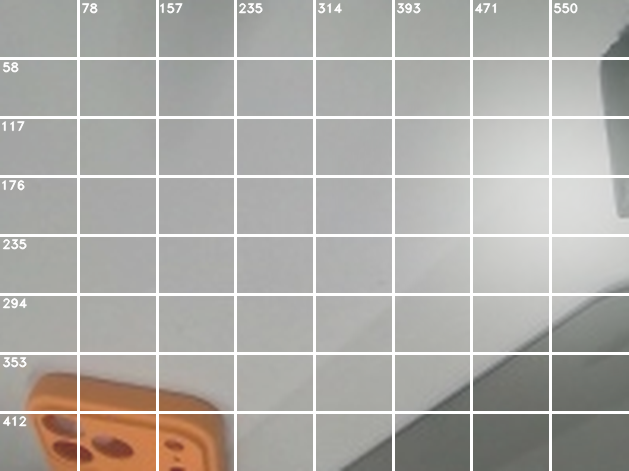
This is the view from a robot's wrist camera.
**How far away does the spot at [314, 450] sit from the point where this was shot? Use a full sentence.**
The photo places the spot at [314, 450] at a depth of 26.9 centimeters.

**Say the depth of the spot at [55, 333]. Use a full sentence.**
From where the picture was taken, the spot at [55, 333] is about 24.5 centimeters away.

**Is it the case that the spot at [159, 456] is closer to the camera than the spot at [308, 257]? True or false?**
false

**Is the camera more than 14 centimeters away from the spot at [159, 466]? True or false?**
true

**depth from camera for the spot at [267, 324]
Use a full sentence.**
Seen from the camera, the spot at [267, 324] lies at a depth of 22.1 centimeters.

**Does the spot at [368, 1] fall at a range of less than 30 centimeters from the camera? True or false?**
true

